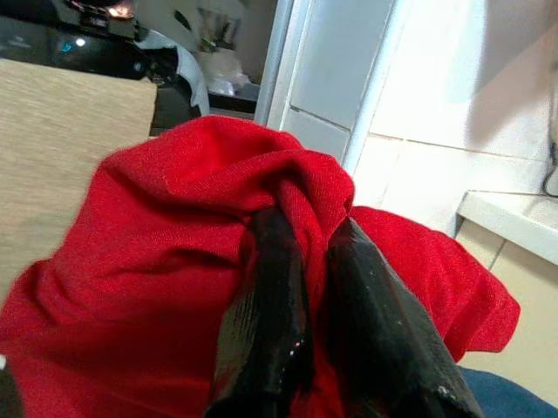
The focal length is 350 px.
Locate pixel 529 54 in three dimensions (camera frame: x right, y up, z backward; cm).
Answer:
(28.3, 16.8, -39.6)

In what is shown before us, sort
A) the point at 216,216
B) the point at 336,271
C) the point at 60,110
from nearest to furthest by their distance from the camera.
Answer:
the point at 336,271 < the point at 216,216 < the point at 60,110

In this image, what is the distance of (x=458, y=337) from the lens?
0.342 feet

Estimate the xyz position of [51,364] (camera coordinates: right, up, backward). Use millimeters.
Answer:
(-64, -45, -99)

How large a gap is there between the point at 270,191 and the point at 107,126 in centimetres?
37.2

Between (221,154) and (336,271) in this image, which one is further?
(221,154)

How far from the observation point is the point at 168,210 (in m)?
0.099

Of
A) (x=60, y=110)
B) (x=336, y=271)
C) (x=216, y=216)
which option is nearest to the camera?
(x=336, y=271)

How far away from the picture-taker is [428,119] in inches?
14.39

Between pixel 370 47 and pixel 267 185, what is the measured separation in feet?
0.926

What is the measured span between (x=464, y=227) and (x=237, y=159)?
475 millimetres

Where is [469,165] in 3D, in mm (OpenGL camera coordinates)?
(242, 48, -445)

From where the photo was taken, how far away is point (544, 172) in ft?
1.831

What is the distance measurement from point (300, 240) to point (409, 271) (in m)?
0.039

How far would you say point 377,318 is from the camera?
0.059m

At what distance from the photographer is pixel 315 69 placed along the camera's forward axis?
38.7 centimetres

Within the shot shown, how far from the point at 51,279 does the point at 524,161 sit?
59.3 centimetres

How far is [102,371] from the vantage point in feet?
0.324

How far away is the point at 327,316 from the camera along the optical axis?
0.070 metres

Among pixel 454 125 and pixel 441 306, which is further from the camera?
pixel 454 125

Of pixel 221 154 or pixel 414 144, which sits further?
pixel 414 144

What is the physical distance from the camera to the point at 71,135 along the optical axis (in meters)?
0.383

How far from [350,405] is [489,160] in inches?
19.21
